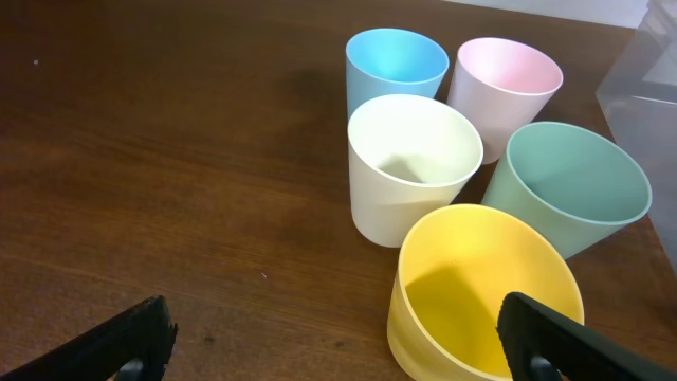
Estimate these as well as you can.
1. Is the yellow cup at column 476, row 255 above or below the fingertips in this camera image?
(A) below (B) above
(B) above
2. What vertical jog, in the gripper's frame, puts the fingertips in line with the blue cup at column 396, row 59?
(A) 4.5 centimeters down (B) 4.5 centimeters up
(B) 4.5 centimeters up
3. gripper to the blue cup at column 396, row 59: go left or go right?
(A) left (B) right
(B) right
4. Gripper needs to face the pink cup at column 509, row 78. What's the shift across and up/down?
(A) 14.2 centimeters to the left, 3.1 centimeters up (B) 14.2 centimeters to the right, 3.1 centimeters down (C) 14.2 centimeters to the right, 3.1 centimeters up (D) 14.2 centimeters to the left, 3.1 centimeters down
(C) 14.2 centimeters to the right, 3.1 centimeters up
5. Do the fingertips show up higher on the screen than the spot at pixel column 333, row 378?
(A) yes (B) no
(A) yes
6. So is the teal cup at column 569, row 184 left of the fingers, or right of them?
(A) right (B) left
(A) right
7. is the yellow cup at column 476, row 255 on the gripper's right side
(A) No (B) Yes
(B) Yes
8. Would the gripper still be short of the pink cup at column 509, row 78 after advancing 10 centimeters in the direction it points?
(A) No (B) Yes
(B) Yes
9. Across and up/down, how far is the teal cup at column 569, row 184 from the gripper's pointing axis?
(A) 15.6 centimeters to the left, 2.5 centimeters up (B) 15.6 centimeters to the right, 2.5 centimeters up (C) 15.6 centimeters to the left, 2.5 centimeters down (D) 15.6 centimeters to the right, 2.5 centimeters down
(D) 15.6 centimeters to the right, 2.5 centimeters down
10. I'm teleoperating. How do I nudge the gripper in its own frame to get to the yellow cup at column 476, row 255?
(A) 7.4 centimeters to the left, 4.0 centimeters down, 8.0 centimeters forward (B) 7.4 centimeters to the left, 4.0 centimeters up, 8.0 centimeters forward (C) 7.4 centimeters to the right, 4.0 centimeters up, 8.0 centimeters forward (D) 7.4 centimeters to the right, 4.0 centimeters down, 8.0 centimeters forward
(D) 7.4 centimeters to the right, 4.0 centimeters down, 8.0 centimeters forward
